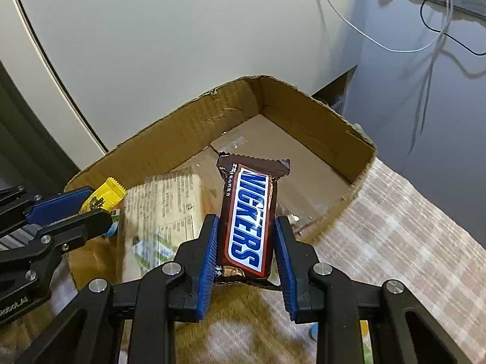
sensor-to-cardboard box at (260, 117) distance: 29.3 centimeters
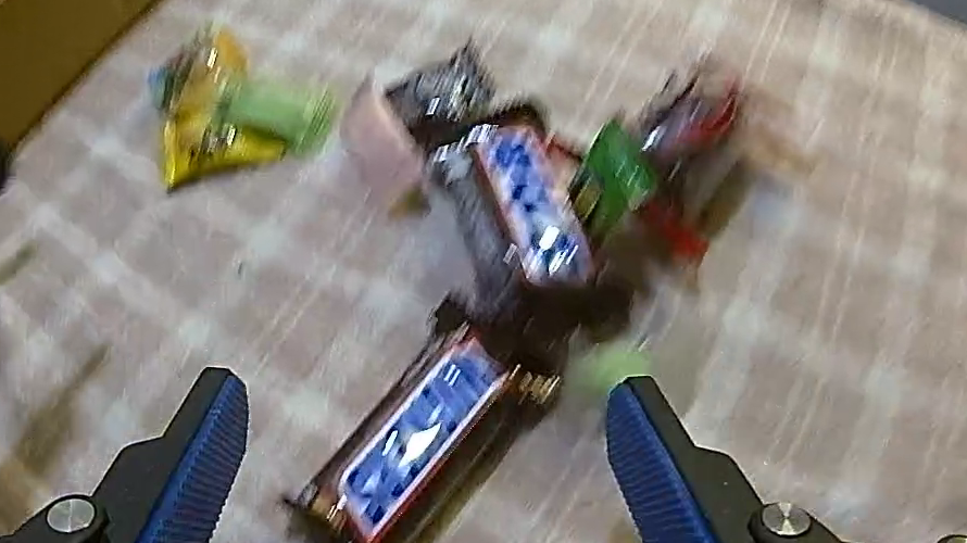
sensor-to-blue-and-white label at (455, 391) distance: 15.7 centimeters
